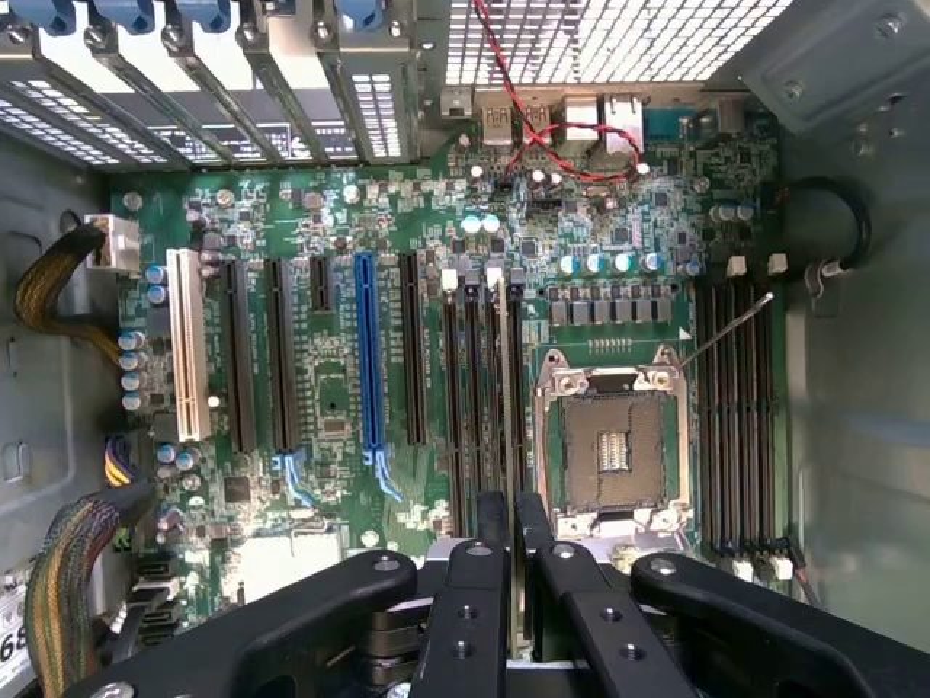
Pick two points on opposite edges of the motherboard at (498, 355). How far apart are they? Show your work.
Real size ≈ 32.0 cm
Edge pixels: (123, 404), (782, 319)
Size in the image = √((782 - 123)² + (404 - 319)²) = 664 px
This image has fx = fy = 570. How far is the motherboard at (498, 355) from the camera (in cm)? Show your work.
Distance from the camera = focal length · real size / size in the image = 570 · 32.0 / 664 = 27.5 cm
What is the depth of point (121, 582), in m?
0.266
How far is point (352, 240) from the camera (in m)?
0.272
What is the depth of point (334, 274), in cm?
27.2
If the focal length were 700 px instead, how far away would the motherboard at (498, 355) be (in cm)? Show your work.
Distance from the camera = focal length · real size / size in the image = 700 · 32.0 / 664 = 33.7 cm
